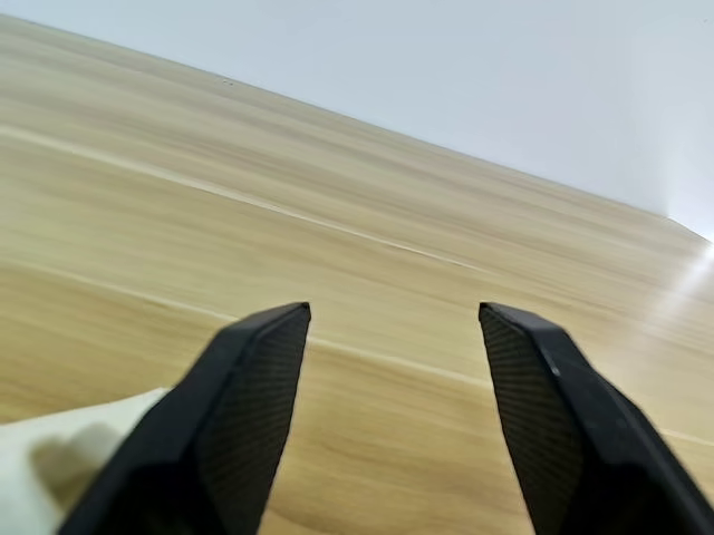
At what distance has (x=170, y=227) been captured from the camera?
0.202 m

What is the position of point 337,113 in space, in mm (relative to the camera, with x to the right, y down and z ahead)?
(-38, -249, 487)

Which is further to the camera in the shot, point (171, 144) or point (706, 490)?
point (171, 144)

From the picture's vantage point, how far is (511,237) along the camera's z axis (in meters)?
0.331

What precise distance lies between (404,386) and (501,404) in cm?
7.0

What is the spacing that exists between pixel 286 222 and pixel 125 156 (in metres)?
0.134

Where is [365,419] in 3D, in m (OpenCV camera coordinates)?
(0.001, 0.052, 0.133)

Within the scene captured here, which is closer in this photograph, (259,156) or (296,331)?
(296,331)

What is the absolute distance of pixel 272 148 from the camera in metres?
0.340

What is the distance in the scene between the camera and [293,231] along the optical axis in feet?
0.774

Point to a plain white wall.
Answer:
[446, 66]

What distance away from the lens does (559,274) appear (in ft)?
0.978

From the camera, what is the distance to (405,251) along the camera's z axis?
0.255 meters

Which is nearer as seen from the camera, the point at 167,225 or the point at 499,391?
the point at 499,391

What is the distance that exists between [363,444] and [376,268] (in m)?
0.124

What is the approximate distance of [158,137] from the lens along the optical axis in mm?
291

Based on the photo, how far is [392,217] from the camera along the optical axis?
294mm

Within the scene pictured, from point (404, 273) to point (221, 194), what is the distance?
147 millimetres
